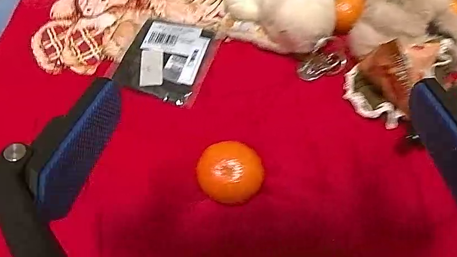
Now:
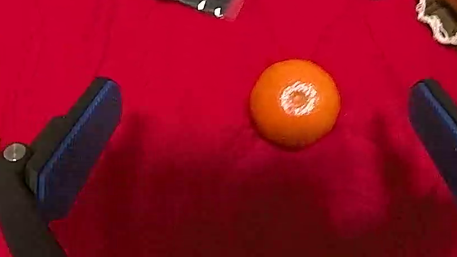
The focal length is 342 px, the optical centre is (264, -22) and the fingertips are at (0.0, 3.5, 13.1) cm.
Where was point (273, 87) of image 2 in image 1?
[210, 162]
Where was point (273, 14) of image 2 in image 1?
[221, 102]
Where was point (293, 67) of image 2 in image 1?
[225, 147]
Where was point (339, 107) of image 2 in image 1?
[263, 177]
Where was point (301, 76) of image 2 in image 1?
[231, 154]
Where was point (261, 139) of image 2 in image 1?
[205, 197]
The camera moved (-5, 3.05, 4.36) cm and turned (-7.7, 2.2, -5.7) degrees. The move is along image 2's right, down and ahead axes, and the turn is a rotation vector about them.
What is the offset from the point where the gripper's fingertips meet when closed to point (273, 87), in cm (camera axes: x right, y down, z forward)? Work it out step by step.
Match in image 1: (210, 162)
Lens distortion: too large to triangulate
Estimated depth ≈ 13.6 cm
Right of the camera ≈ 0.4 cm
Down from the camera ≈ 4.5 cm
Offset = (right, down, depth) - fingertips = (0.4, 4.5, 13.6) - (0.0, 3.5, 13.1) = (0.4, 1.0, 0.5) cm
Would closing now pinch that exact spot? maybe
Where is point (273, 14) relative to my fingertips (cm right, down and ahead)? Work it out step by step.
Match in image 1: (221, 102)
Lens distortion: small
Without the rotation = (221, 102) rotated by (7.7, -2.2, 5.7) degrees = (200, 47)
Parallax in x = 200 - 273 = -73 px
Pixels from centre = 200 - 264 = -64 px
Depth = (focal length × move right - pixels from centre × move ahead) / parallax = (342 × (-5) - (-64) × 4.36) / (-73) = (-1710 - (-279.04)) / (-73) = -1430.96 / (-73) = 19.6 cm
Right of the camera = (x - centre x) × depth / focal length = (273 - 264) × 19.6 / 342 = 0.5 cm
Down from the camera = (y - centre y) × depth / focal length = (14 - (-22)) × 19.6 / 342 = 2.1 cm
Offset = (right, down, depth) - fingertips = (0.5, 2.1, 19.6) - (0.0, 3.5, 13.1) = (0.5, -1.4, 6.5) cm
Would closing now pinch that exact spot? no
